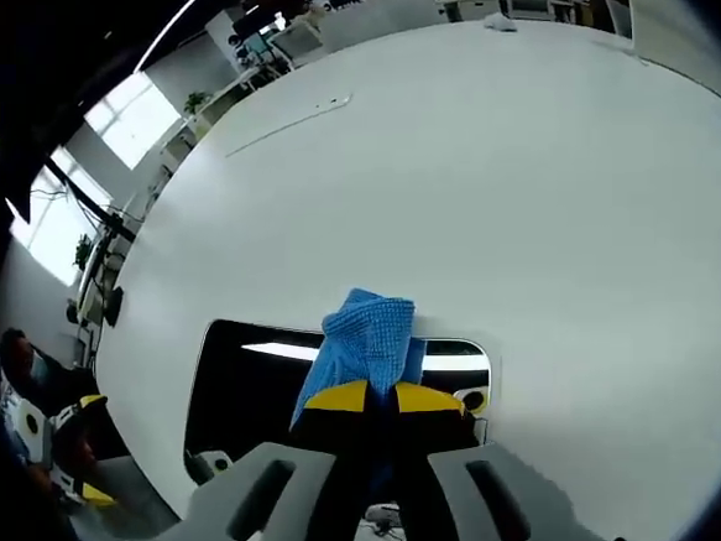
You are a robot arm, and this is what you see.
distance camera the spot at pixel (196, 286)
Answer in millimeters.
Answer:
Somewhere near 267 mm.
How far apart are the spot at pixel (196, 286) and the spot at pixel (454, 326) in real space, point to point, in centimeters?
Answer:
Around 28.2 cm, point to point.
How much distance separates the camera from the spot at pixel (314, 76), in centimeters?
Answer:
Depth: 56.5 cm.
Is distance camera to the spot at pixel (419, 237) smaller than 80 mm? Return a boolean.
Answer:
False
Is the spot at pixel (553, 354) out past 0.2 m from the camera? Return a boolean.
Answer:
False
